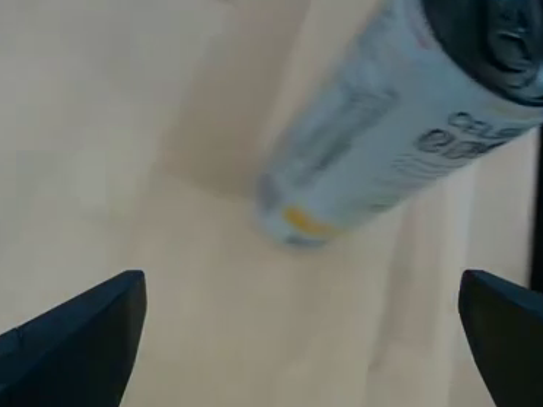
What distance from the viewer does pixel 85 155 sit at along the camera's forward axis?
0.233 m

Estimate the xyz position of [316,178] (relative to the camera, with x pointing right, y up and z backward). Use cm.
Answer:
(1.7, 0.9, -18.2)

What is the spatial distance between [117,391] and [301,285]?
0.164 meters

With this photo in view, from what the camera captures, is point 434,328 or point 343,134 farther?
point 434,328

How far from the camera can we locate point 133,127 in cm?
24.6

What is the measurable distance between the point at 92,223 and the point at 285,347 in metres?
0.112

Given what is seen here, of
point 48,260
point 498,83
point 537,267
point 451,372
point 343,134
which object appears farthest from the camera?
point 537,267

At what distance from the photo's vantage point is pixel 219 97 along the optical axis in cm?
26.8

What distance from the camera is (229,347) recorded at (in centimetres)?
22.6

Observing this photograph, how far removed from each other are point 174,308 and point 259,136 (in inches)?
4.18

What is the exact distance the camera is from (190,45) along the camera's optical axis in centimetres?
27.3

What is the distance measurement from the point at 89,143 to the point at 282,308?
12.9 centimetres

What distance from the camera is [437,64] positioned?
0.379ft

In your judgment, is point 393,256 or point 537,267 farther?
point 537,267

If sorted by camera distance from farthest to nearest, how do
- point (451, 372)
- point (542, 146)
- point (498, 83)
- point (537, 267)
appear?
point (542, 146) → point (537, 267) → point (451, 372) → point (498, 83)

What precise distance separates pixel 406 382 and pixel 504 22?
0.189 metres

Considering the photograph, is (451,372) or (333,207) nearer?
(333,207)

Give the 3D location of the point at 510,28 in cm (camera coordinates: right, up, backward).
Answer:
(6.1, 4.5, -12.3)

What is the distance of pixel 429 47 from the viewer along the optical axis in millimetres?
115

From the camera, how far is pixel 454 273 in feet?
0.921

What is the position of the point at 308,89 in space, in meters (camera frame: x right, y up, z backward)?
(0.022, 0.069, -0.289)

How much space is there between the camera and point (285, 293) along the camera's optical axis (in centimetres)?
24.3

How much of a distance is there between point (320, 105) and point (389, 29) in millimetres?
45
